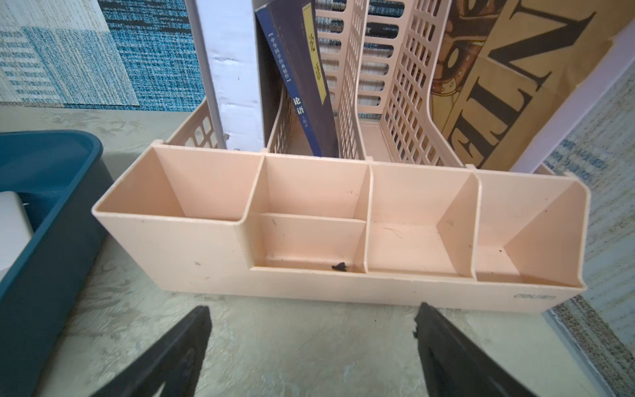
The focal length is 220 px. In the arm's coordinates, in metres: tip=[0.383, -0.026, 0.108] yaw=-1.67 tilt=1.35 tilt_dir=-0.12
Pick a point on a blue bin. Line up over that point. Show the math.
Blue bin: at (54, 170)
Going straight down, the gripper lands at: (303, 385)
Error right in the picture ≈ -0.269 m
Error up in the picture ≈ 0.152 m
Picture right, in the arm's axes = (cos(yaw), sin(yaw)) = (cos(-1.67), sin(-1.67)) = (-0.099, -0.995)
Picture up, in the arm's axes = (-sin(yaw), cos(yaw)) = (0.995, -0.099)
Move = error right × picture right + error up × picture up = -0.269 × (-0.099, -0.995) + 0.152 × (0.995, -0.099) = (0.178, 0.253) m
New position = tip + move = (0.383, -0.026) + (0.178, 0.253) = (0.561, 0.227) m
Length of the move = √(0.178² + 0.253²) = 0.309 m
Already lined up (within 0.02 m)? 0.309 ≥ 0.02, so no
